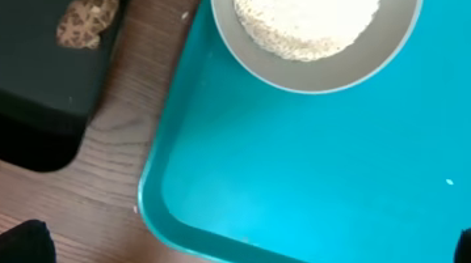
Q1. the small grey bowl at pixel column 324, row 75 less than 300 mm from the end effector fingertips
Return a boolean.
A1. True

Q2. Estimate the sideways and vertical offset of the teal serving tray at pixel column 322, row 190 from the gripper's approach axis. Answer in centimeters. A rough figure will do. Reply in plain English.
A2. The sideways and vertical offset from the gripper's axis to the teal serving tray at pixel column 322, row 190 is 5 cm to the right and 14 cm down.

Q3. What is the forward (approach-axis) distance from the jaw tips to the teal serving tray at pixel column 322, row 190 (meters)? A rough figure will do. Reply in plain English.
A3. To be level with the teal serving tray at pixel column 322, row 190, the gripper must still advance 0.19 m.

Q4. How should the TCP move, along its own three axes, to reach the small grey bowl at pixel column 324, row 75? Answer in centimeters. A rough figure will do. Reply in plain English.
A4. The fingertips will meet the small grey bowl at pixel column 324, row 75 after a gripper-frame move of 5 cm to the right, 4 cm down and 18 cm forward.

